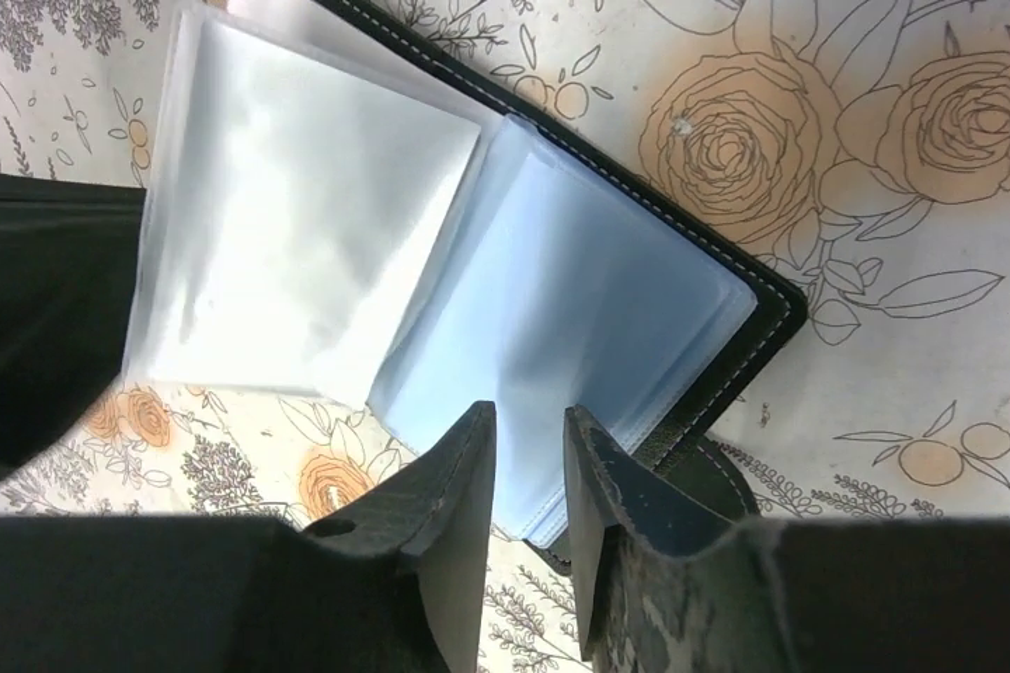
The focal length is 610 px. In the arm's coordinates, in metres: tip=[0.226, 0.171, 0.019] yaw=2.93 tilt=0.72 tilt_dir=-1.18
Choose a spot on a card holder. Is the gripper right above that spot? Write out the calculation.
Card holder: at (591, 295)
Going straight down, the gripper lands at: (545, 403)
Error right in the image ≈ 0.012 m
Error up in the image ≈ 0.030 m
Image right, in the arm's axes = (cos(yaw), sin(yaw)) = (cos(2.93), sin(2.93)) = (-0.978, 0.210)
Image up, in the arm's axes = (-sin(yaw), cos(yaw)) = (-0.210, -0.978)
Move = error right × image right + error up × image up = 0.012 × (-0.978, 0.210) + 0.030 × (-0.210, -0.978) = (-0.018, -0.027) m
Target = tip + move = (0.226, 0.171) + (-0.018, -0.027) = (0.208, 0.144) m
Length of the move = √((-0.018)² + (-0.027)²) = 0.032 m
Lined up (within 0.02 m)? 0.032 ≥ 0.02, so no
